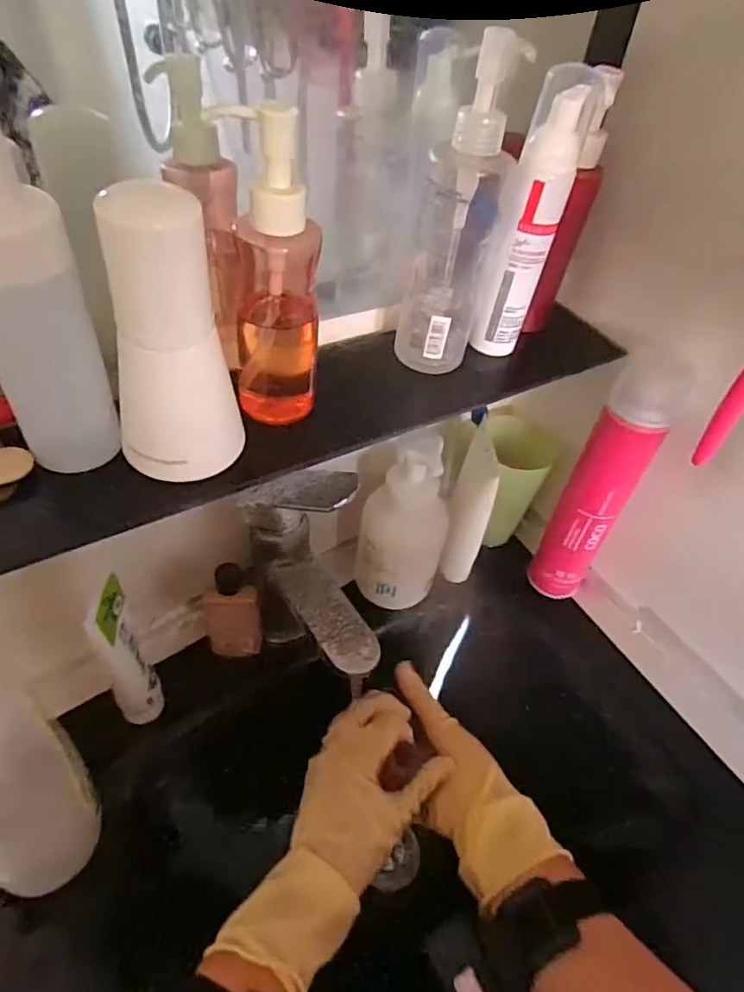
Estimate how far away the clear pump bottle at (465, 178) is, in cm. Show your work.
Opposite edges: (497, 25), (431, 374)
Actual size ≈ 22.0 cm
Size in the image = √((497 − 431)² + (374 − 25)²) = 355 px
Focal length ≈ 570 px
Distance from the camera = focal length × actual size ÷ size in the image = 570 × 22.0 ÷ 355 = 35.3 cm
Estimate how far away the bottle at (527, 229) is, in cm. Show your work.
Opposite edges: (583, 64), (482, 355)
Actual size ≈ 20.2 cm
Size in the image = √((583 − 482)² + (355 − 64)²) = 308 px
Distance from the camera = focal length × actual size ÷ size in the image = 570 × 20.2 ÷ 308 = 37.4 cm
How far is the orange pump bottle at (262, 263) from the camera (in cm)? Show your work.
Opposite edges: (255, 108), (292, 423)
Actual size ≈ 16.6 cm
Size in the image = √((292 − 255)² + (423 − 108)²) = 317 px
Distance from the camera = focal length × actual size ÷ size in the image = 570 × 16.6 ÷ 317 = 29.8 cm
